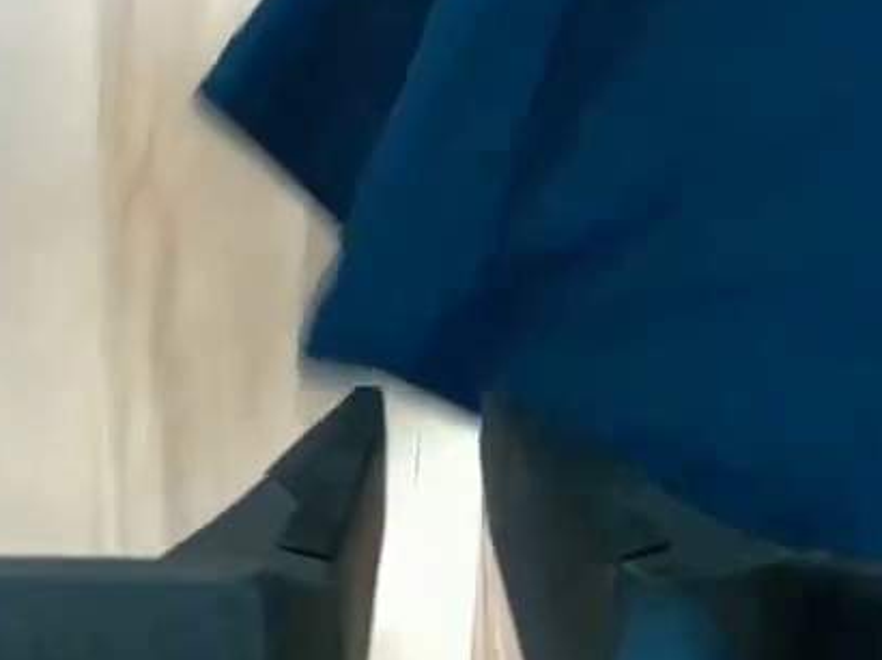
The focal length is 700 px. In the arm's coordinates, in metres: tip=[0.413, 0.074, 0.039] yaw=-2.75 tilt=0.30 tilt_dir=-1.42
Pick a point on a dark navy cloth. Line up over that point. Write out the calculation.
Dark navy cloth: at (665, 132)
Where the gripper would land: (412, 380)
Gap right in the picture ≈ 0.053 m
Gap up in the picture ≈ 0.052 m
Picture right, in the arm's axes = (cos(yaw), sin(yaw)) = (cos(-2.75), sin(-2.75)) = (-0.924, -0.382)
Picture up, in the arm's axes = (-sin(yaw), cos(yaw)) = (0.382, -0.924)
Move = gap right · picture right + gap up · picture up = 0.053 · (-0.924, -0.382) + 0.052 · (0.382, -0.924) = (-0.029, -0.068) m
New position = tip + move = (0.413, 0.074) + (-0.029, -0.068) = (0.384, 0.006) m
Distance to move = √((-0.029)² + (-0.068)²) = 0.074 m
Lined up to begin with (within 0.02 m)? 0.074 ≥ 0.02, so no
